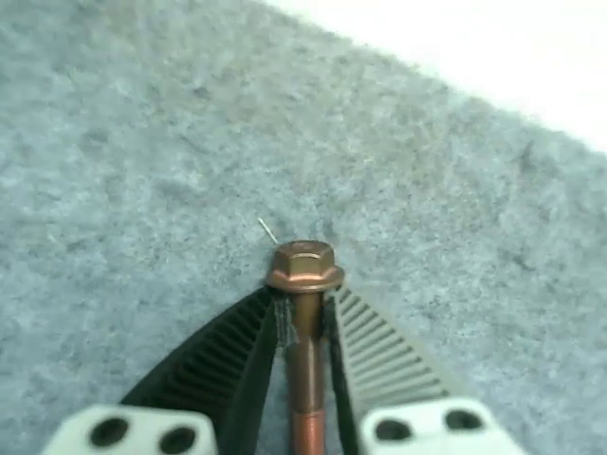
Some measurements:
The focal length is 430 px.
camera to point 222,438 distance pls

7.6 cm

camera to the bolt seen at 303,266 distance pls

10.9 cm

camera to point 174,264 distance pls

11.9 cm

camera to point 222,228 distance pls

12.0 cm

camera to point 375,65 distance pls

12.3 cm

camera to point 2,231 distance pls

11.2 cm

